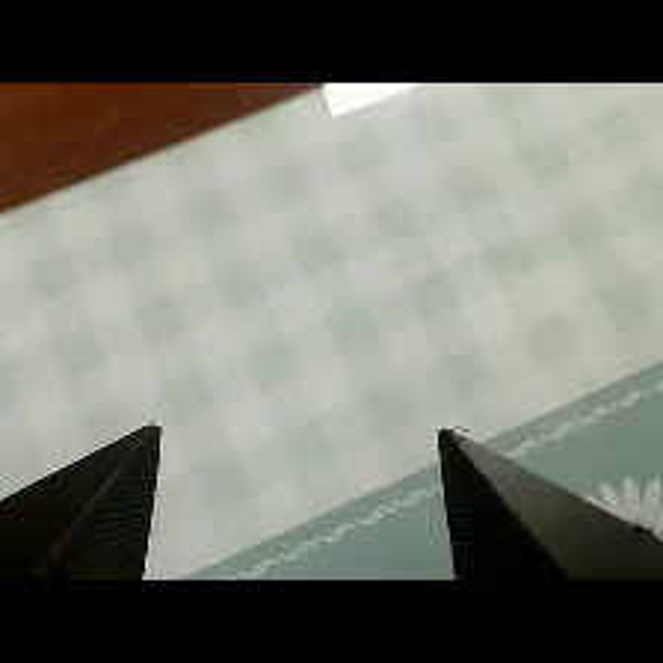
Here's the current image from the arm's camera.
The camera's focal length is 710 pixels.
Say the depth of point (x=51, y=258). I need it in meters.
Answer:
The distance from the camera to point (x=51, y=258) is 0.656 m.
How far does point (x=244, y=478) lie from the point of view of this shot in meters?
Answer:
Looking through the camera, point (x=244, y=478) is about 0.602 m away.
Give the depth of point (x=602, y=300) relative to the camera. I need it in meters.
Answer:
The z-distance from the camera to point (x=602, y=300) is 0.644 m.
How far back from the lens is point (x=321, y=250) in meters?
Answer:
Looking through the camera, point (x=321, y=250) is about 0.656 m away.
